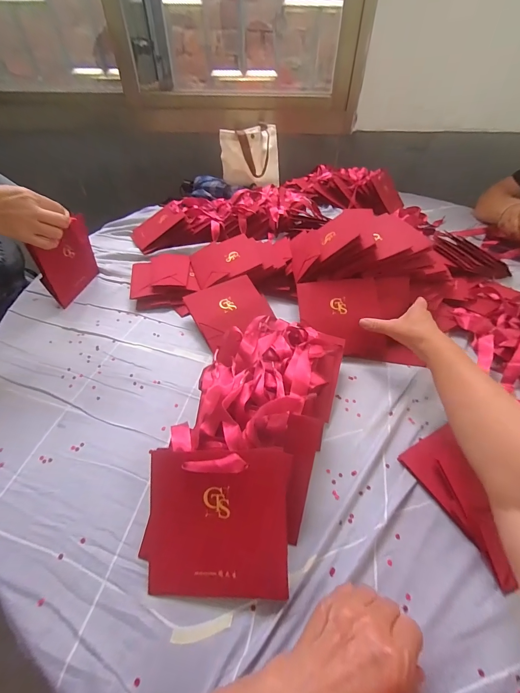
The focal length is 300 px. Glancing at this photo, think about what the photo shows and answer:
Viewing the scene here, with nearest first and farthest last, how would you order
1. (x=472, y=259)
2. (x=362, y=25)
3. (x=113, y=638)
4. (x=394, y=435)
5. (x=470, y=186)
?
(x=113, y=638) < (x=394, y=435) < (x=472, y=259) < (x=362, y=25) < (x=470, y=186)

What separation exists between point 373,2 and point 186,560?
1.435m

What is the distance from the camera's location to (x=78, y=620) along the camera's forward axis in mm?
288

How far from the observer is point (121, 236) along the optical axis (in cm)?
86.6

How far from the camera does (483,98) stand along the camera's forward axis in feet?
3.317

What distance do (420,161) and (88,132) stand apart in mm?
1307

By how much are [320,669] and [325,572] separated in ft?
0.346

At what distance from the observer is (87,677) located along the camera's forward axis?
267 mm

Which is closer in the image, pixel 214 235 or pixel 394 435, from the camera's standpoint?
pixel 394 435

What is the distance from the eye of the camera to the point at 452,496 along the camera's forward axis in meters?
0.354

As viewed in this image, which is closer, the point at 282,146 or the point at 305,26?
the point at 282,146

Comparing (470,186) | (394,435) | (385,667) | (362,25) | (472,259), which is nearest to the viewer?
(385,667)

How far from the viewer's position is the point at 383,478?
0.386 meters

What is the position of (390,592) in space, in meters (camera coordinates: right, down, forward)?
(0.132, 0.250, 0.306)

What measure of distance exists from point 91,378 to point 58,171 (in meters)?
1.208

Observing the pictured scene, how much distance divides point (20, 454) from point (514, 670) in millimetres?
580

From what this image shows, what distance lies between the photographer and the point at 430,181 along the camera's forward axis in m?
1.186

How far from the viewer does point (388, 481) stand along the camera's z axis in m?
0.383

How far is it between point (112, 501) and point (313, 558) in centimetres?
23.9

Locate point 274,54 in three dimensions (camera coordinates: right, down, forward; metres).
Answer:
(0.072, -1.460, 1.507)

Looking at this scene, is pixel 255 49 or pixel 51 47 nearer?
pixel 51 47

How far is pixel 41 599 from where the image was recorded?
300 millimetres

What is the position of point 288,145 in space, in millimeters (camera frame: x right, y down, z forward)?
(112, -787, 1182)
